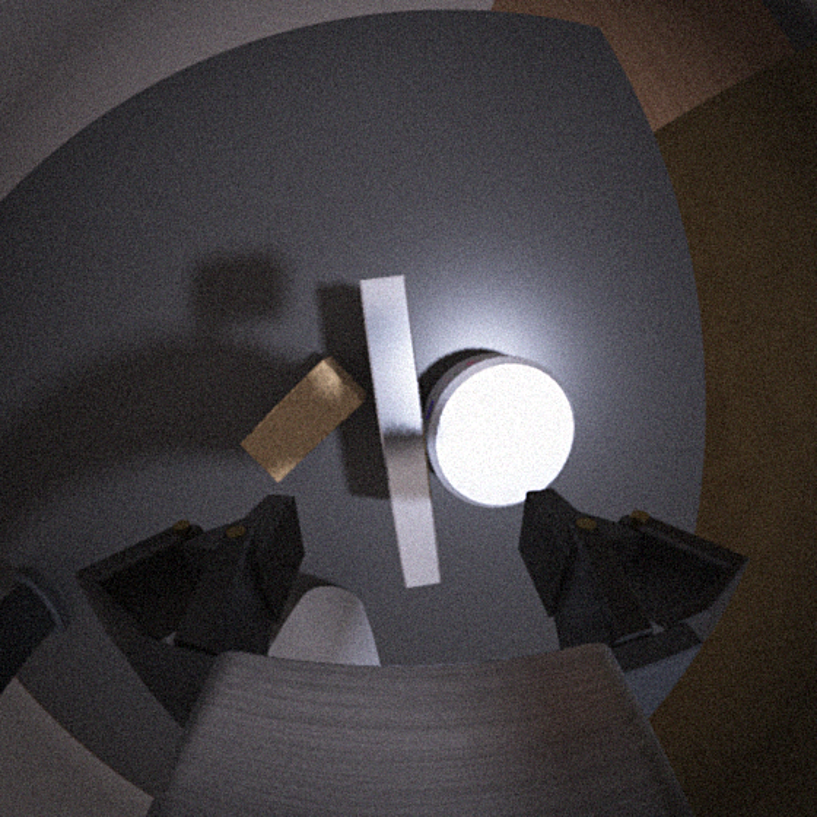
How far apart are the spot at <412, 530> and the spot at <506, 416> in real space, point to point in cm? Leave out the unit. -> 8.1
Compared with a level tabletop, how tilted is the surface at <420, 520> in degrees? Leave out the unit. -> 0
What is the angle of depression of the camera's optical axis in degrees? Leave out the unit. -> 78
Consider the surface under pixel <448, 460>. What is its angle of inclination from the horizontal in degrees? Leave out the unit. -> 1
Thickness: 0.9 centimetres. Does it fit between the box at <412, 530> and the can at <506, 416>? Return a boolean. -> false
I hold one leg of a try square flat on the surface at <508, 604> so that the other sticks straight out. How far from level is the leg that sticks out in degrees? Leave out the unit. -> 90
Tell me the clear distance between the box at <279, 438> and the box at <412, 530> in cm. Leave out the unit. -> 0.8
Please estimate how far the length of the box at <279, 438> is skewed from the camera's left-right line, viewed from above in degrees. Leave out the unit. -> 42
